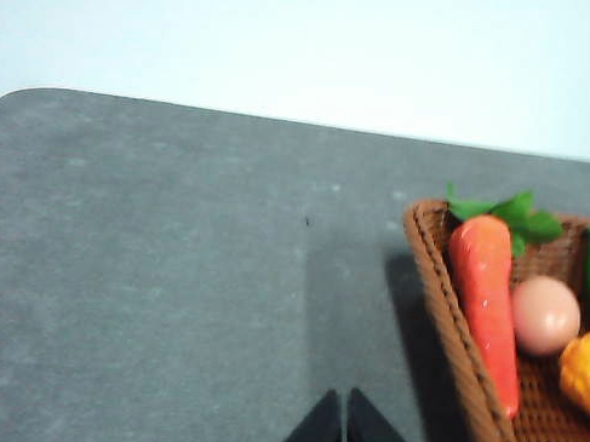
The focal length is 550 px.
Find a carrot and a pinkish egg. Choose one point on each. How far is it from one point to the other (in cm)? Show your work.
Carrot: pixel (479, 246), depth ≈ 34.5 cm
Pinkish egg: pixel (546, 310), depth ≈ 32.3 cm
Gap in the image plane ≈ 5.2 cm
Depth gap = 34.5 − 32.3 = 2.2 cm
Distance = √(gap in the image plane² + depth gap²) = √(5.2² + 2.2²) = 5.6 cm
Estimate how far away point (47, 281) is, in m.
0.345
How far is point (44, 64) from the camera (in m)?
0.642
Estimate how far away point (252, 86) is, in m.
0.672
